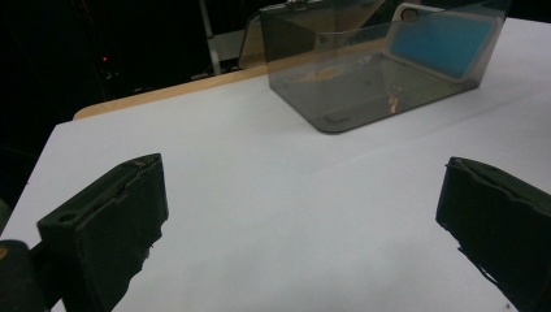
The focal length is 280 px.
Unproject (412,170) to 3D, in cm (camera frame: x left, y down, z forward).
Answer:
(-11.4, 1.2, 23.5)

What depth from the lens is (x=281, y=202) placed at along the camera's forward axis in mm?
221

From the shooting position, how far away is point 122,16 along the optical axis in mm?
1426

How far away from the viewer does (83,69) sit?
1103 mm

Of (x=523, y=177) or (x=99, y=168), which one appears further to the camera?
(x=99, y=168)

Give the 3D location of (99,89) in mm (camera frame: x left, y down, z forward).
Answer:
(731, -279, 1162)

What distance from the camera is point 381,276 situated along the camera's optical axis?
0.166 meters

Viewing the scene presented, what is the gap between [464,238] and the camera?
82 mm

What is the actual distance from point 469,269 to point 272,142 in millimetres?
189

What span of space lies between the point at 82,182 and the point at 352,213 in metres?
0.248

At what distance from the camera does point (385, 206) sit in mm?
207

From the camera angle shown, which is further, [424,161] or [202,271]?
[424,161]

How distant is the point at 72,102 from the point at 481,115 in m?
1.348

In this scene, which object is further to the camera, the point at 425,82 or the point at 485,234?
the point at 425,82

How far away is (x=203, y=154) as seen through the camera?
0.931 ft

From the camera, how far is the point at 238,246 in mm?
192

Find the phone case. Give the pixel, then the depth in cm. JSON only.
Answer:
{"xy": [443, 39], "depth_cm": 27.3}

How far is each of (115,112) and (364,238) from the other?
357 millimetres

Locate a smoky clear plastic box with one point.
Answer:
(293, 66)
